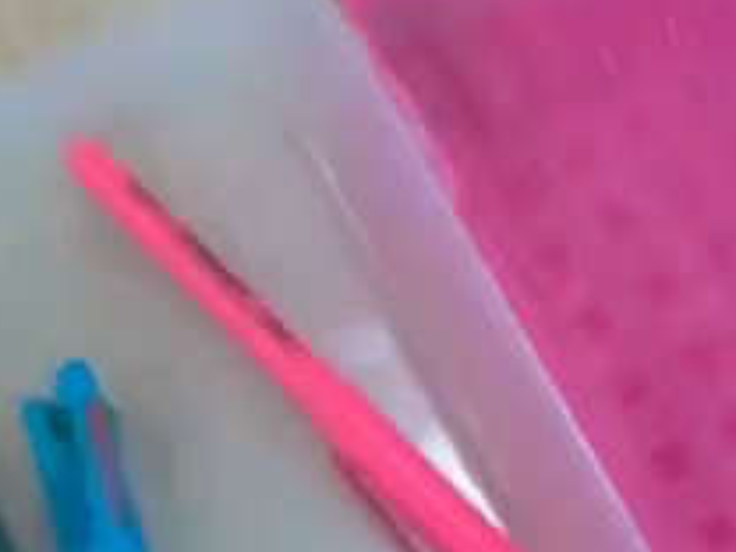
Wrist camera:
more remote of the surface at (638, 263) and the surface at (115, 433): surface at (638, 263)
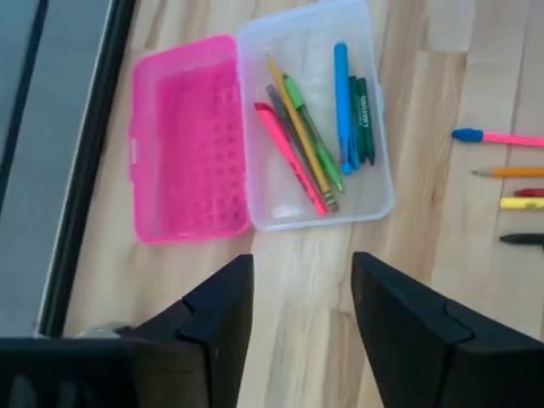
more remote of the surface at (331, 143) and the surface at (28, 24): surface at (28, 24)
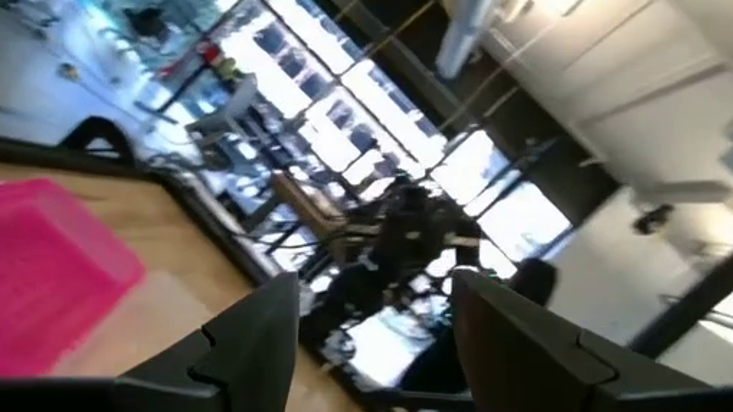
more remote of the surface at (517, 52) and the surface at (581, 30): surface at (517, 52)
